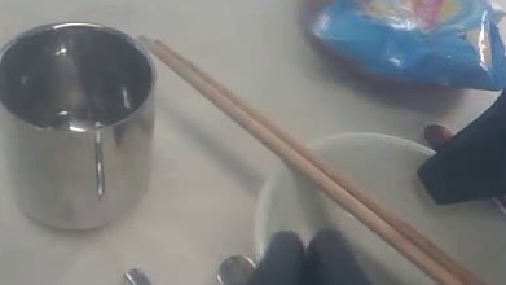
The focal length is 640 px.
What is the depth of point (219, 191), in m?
0.376
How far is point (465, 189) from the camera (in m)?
0.343
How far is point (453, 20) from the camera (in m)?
0.432
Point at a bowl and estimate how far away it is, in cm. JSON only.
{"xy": [473, 232], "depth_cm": 34.9}
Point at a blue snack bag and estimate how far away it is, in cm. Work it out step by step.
Pixel: (407, 25)
Endpoints: (321, 12), (501, 40)
Apparent span = √((501 − 321)² + (40 − 12)²) = 182 px
Real span ≈ 12.4 cm
Distance = focal length × real span / apparent span = 640 × 12.4 / 182 = 43.6 cm
